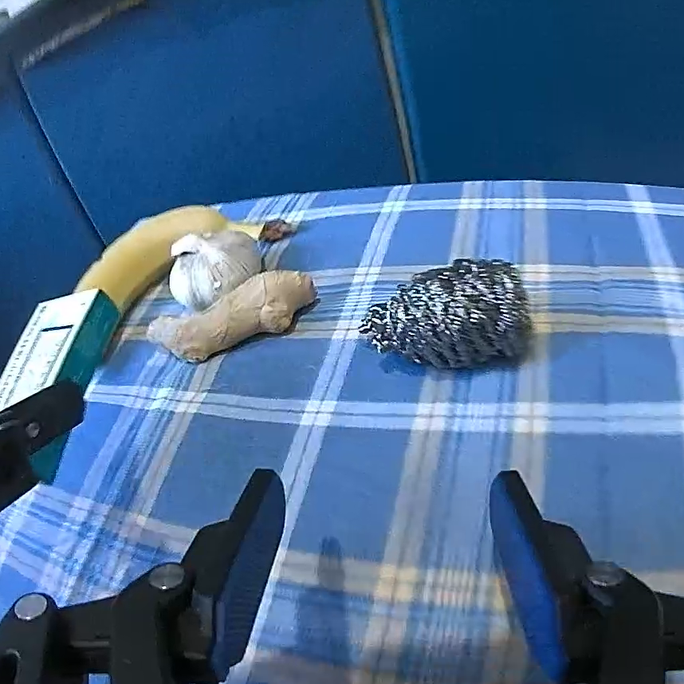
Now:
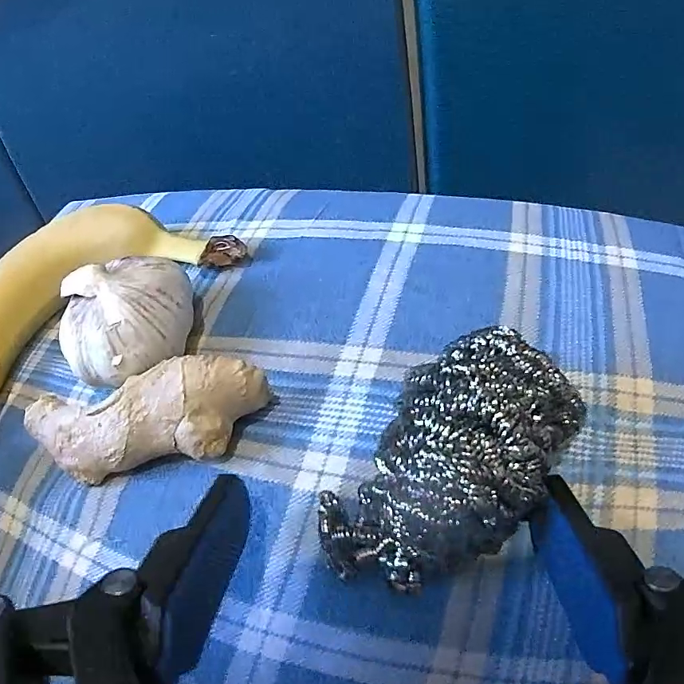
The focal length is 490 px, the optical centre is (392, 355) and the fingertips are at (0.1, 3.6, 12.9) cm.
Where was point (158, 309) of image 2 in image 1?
[242, 255]
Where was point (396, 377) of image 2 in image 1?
[390, 279]
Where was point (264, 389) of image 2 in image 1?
[311, 289]
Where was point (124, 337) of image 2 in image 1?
[222, 271]
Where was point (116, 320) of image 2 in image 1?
[216, 261]
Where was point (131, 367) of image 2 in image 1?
[225, 289]
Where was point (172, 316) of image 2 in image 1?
[250, 259]
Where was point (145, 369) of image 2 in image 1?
[235, 287]
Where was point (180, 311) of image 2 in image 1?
[255, 257]
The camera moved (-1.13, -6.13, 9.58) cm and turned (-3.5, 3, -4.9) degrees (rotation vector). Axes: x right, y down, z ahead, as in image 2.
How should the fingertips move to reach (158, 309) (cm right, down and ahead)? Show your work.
In image 1: (242, 255)
Lens distortion: significant, but it mostly cancels in the depth
Corrected for the turn = (242, 255) rotated by (3.5, -3, 4.9) degrees = (222, 207)
Disparity in y = 207 - 309 = -102 px
Pixels from centre = 207 - 355 = -148 px
Depth = (focal length * move down - pixels from centre * move ahead) / disparity = (490 * (-6.13) - (-148) * 9.58) / (-102) = (-3003.7 - (-1417.84)) / (-102) = -1585.86 / (-102) = 15.5 cm
Right of the camera ~ -8.1 cm
Down from the camera ~ -1.6 cm
From the fingertips = (right, down, depth) - fingertips = (-8.1, -1.6, 15.5) - (0.1, 3.6, 12.9) = (-8.2, -5.2, 2.6) cm
Between the fingers? no
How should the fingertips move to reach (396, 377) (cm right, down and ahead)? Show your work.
In image 1: (390, 279)
Lens distortion: small
Corrected for the turn = (390, 279) rotated by (3.5, -3, 4.9) degrees = (372, 247)
Disparity in y = 247 - 377 = -130 px
Pixels from centre = 247 - 355 = -108 px
Depth = (focal length * move down - pixels from centre * move ahead) / disparity = (490 * (-6.13) - (-108) * 9.58) / (-130) = (-3003.7 - (-1034.64)) / (-130) = -1969.06 / (-130) = 15.1 cm
Right of the camera = (x - centre x) * depth / focal length = (396 - 392) * 15.1 / 490 = 0.1 cm
Down from the camera = (y - centre y) * depth / focal length = (377 - 355) * 15.1 / 490 = 0.7 cm
From the fingertips = (right, down, depth) - fingertips = (0.1, 0.7, 15.1) - (0.1, 3.6, 12.9) = (0.0, -2.9, 2.2) cm
Between the fingers? no
